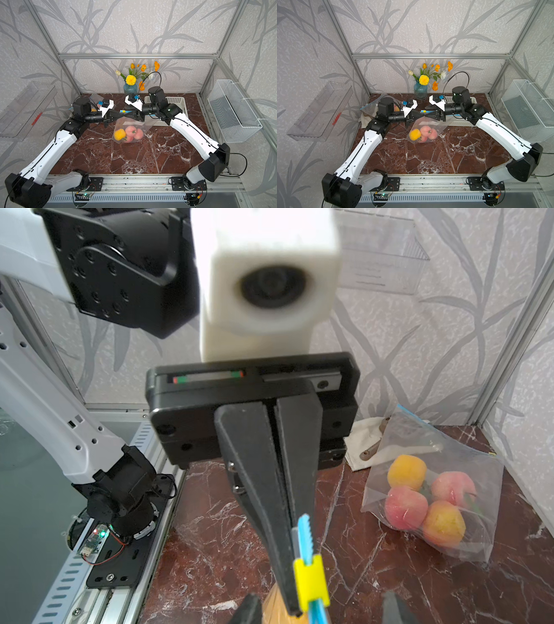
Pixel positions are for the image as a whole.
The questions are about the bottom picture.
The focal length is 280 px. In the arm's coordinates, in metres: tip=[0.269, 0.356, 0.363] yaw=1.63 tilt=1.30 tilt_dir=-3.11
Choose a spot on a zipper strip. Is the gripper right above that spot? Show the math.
Zipper strip: pixel (304, 534)
Spot straight below the gripper: (320, 607)
Gap right in the image ≈ -0.007 m
Gap up in the image ≈ 0.022 m
Image right, in the arm's axes = (cos(yaw), sin(yaw)) = (cos(1.63), sin(1.63)) = (-0.059, 0.998)
Image up, in the arm's axes = (-sin(yaw), cos(yaw)) = (-0.998, -0.059)
Move = gap right × image right + gap up × image up = -0.007 × (-0.059, 0.998) + 0.022 × (-0.998, -0.059) = (-0.022, -0.008) m
Goal = tip + move = (0.269, 0.356) + (-0.022, -0.008) = (0.247, 0.348) m
Distance to move = √((-0.022)² + (-0.008)²) = 0.023 m
Lined up (within 0.02 m)? 0.023 ≥ 0.02, so no
